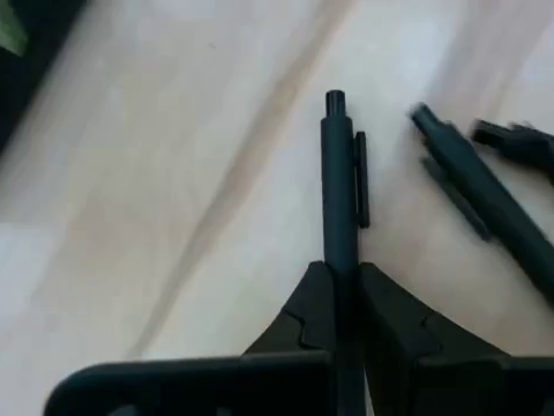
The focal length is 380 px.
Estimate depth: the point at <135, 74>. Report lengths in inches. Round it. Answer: roughly 5 in
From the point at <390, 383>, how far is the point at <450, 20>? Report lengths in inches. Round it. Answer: roughly 4 in
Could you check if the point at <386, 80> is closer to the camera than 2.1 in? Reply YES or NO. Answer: NO
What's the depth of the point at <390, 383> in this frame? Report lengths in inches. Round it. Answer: roughly 3 in
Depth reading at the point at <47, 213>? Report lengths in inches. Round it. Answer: roughly 5 in
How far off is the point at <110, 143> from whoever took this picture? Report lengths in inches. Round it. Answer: roughly 5 in
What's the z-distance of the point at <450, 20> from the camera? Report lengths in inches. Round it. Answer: roughly 4 in
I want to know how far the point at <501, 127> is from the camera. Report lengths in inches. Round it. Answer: roughly 3 in
